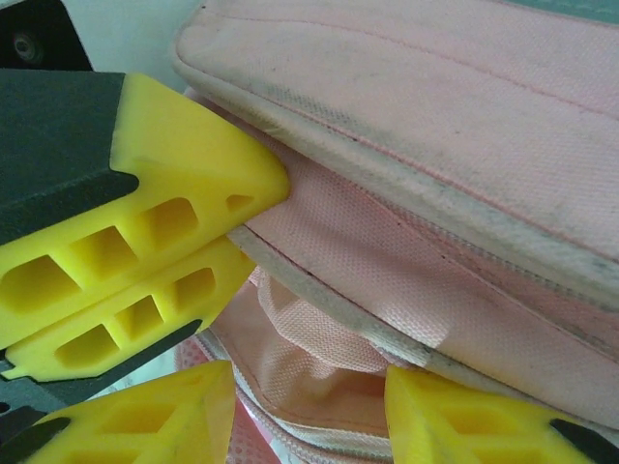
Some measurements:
the surface at (x=3, y=287) camera range:
62 millimeters
the surface at (x=229, y=326) z-depth:
113 millimeters
depth margin the surface at (x=97, y=44) over the surface at (x=158, y=156):
322 millimeters
